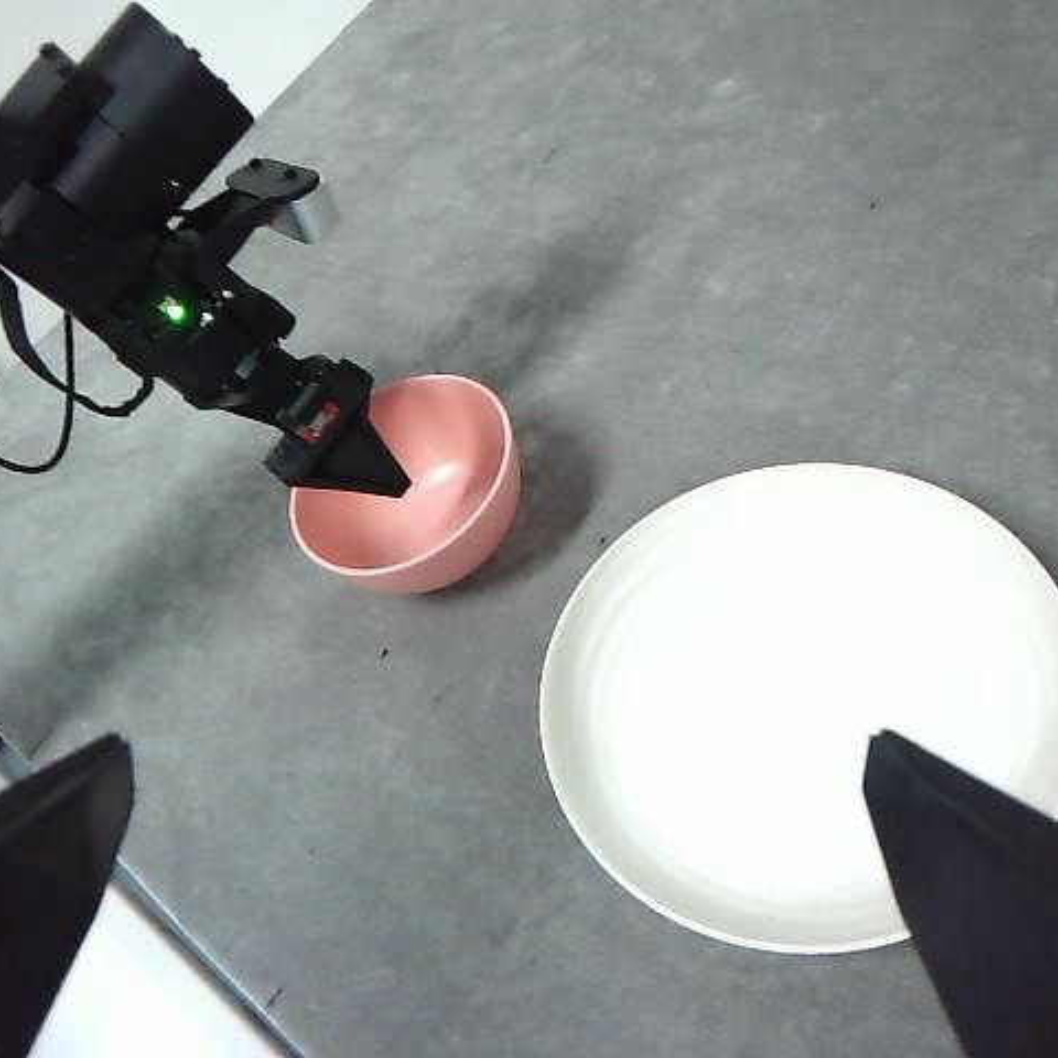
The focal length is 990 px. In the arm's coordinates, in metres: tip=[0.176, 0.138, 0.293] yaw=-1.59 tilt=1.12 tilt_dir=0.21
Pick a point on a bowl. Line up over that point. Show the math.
Bowl: at (444, 424)
Spot straight below the gripper: below the image
Offset right in the image ≈ -0.132 m
Offset up in the image ≈ 0.323 m
Image right, in the arm's axes = (cos(yaw), sin(yaw)) = (cos(-1.59), sin(-1.59)) = (-0.019, -1.000)
Image up, in the arm's axes = (-sin(yaw), cos(yaw)) = (1.000, -0.019)
Move = offset right * image right + offset up * image up = -0.132 * (-0.019, -1.000) + 0.323 * (1.000, -0.019) = (0.326, 0.126) m
Goal = tip + move = (0.176, 0.138) + (0.326, 0.126) = (0.502, 0.264) m
Distance to move = sqrt(0.326^2 + 0.126^2) = 0.350 m
Lined up before moving (within 0.02 m)? 0.350 >= 0.02, so no
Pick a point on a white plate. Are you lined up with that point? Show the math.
White plate: at (792, 611)
Spot straight below the gripper: below the image
Offset right in the image ≈ 0.017 m
Offset up in the image ≈ 0.189 m
Image right, in the arm's axes = (cos(yaw), sin(yaw)) = (cos(-1.59), sin(-1.59)) = (-0.019, -1.000)
Image up, in the arm's axes = (-sin(yaw), cos(yaw)) = (1.000, -0.019)
Move = offset right * image right + offset up * image up = 0.017 * (-0.019, -1.000) + 0.189 * (1.000, -0.019) = (0.189, -0.021) m
Goal = tip + move = (0.176, 0.138) + (0.189, -0.021) = (0.365, 0.117) m
Distance to move = sqrt(0.189^2 + (-0.021)^2) = 0.190 m
Lined up (within 0.02 m)? 0.190 >= 0.02, so no
